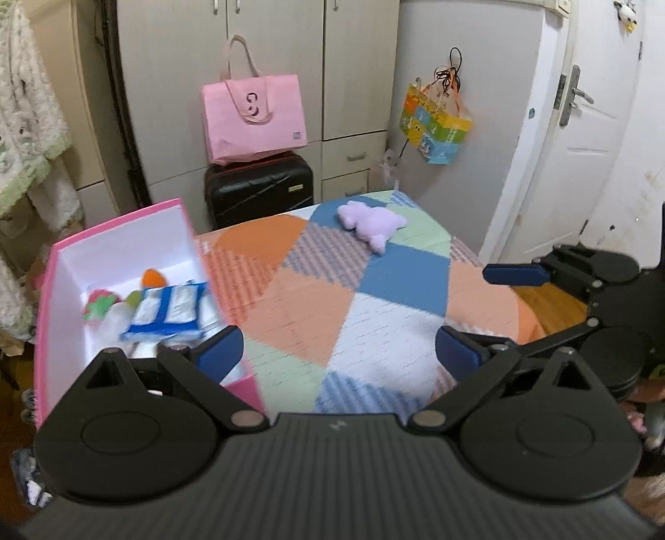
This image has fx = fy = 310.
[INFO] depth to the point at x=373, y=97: 1.201 meters
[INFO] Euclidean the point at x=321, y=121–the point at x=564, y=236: 1.330 meters
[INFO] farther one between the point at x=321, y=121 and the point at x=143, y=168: the point at x=321, y=121
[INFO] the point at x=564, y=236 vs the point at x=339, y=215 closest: the point at x=339, y=215
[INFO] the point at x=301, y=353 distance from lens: 0.345 meters
